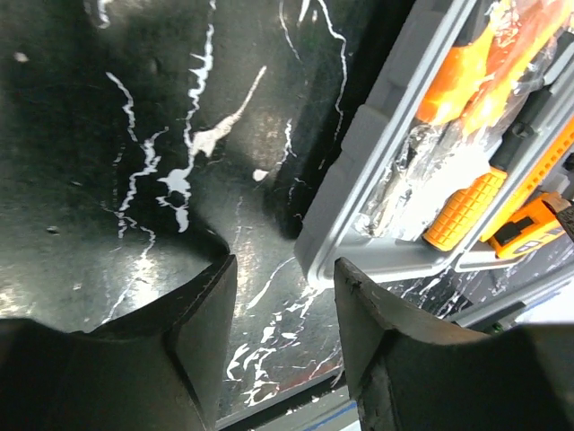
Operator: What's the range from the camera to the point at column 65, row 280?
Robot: 0.117 m
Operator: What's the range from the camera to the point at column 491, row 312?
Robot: 0.460 m
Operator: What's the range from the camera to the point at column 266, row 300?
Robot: 0.185 m
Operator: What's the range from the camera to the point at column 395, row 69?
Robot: 0.115 m
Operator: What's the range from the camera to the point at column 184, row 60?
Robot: 0.096 m
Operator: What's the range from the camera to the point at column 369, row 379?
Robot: 0.084 m
